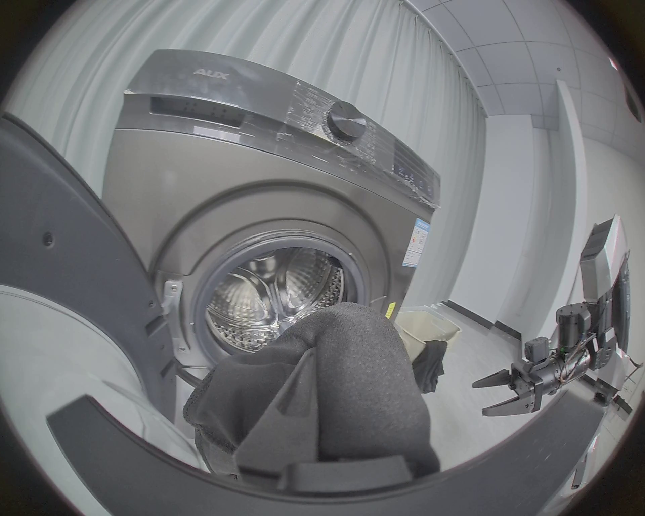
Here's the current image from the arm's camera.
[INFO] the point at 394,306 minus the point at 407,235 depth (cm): 6.3
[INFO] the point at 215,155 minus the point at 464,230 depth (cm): -153.5
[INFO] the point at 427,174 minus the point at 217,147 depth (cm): 16.4
